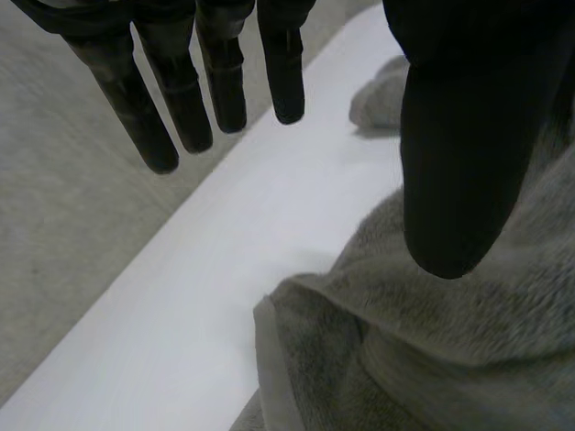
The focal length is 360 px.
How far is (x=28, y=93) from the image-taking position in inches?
20.94

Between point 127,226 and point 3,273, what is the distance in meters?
0.185

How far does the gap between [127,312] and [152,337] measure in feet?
0.373

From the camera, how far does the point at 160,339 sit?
36.9cm

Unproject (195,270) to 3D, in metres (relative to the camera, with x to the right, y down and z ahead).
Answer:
(-0.111, 0.066, 0.436)

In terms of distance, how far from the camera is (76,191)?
22.58 inches

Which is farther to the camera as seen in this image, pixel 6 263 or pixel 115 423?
pixel 6 263

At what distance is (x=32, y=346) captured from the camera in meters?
0.547

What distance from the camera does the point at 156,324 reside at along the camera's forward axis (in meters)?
0.399

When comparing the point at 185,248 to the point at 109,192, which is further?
the point at 109,192

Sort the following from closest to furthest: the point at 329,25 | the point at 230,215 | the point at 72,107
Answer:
the point at 230,215 → the point at 72,107 → the point at 329,25

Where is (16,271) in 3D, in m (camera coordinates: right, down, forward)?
(-0.405, 0.085, 0.532)

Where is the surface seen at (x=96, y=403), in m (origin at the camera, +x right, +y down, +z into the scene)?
(-0.193, 0.190, 0.358)

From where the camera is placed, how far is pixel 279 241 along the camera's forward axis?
0.370 metres

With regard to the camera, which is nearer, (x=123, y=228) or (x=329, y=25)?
(x=123, y=228)

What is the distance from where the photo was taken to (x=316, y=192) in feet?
1.298

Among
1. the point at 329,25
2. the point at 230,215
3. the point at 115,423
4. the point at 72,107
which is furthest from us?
the point at 329,25

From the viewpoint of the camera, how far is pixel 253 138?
2.229 feet

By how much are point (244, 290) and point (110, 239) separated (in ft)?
1.205

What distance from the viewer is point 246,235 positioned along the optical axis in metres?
0.419

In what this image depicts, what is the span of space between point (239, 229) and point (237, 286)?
97 mm

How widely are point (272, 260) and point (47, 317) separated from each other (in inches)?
17.01

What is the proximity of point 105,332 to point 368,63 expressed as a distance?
0.588m
